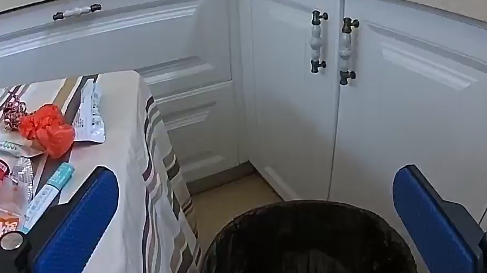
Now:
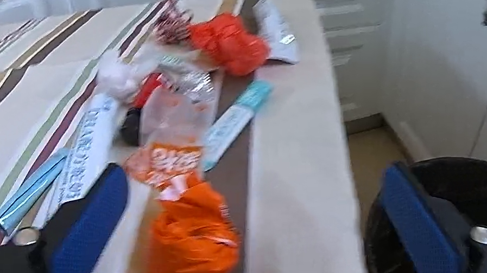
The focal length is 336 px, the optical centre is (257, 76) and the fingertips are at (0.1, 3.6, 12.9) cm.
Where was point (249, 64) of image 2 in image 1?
[58, 149]
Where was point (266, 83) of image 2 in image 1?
[70, 164]
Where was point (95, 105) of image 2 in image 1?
out of view
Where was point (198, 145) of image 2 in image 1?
[16, 217]
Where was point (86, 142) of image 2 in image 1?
out of view
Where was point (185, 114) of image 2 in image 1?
[5, 195]
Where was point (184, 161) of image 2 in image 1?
[9, 229]
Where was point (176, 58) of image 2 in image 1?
[14, 144]
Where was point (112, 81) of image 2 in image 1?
out of view
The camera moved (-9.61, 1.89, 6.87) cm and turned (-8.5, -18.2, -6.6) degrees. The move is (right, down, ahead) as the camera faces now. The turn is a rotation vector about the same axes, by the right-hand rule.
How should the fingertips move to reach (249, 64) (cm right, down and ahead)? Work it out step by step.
Match in image 1: (58, 149)
Lens distortion: too large to triangulate
Estimated depth ≈ 27.4 cm
Right of the camera = (x − centre x) × depth ÷ focal length = (249 − 257) × 27.4 ÷ 336 = -0.7 cm
Down from the camera = (y − centre y) × depth ÷ focal length = (64 − 76) × 27.4 ÷ 336 = -1.0 cm
Offset = (right, down, depth) − fingertips = (-0.7, -1.0, 27.4) − (0.1, 3.6, 12.9) = (-0.8, -4.6, 14.5) cm
Between the fingers? no
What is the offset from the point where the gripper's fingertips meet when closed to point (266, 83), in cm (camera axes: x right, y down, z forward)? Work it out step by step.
Match in image 1: (70, 164)
Lens distortion: too large to triangulate
Estimated depth ≈ 26.4 cm
Right of the camera = (x − centre x) × depth ÷ focal length = (266 − 257) × 26.4 ÷ 336 = 0.7 cm
Down from the camera = (y − centre y) × depth ÷ focal length = (83 − 76) × 26.4 ÷ 336 = 0.5 cm
Offset = (right, down, depth) − fingertips = (0.7, 0.5, 26.4) − (0.1, 3.6, 12.9) = (0.6, -3.1, 13.5) cm
Between the fingers? no
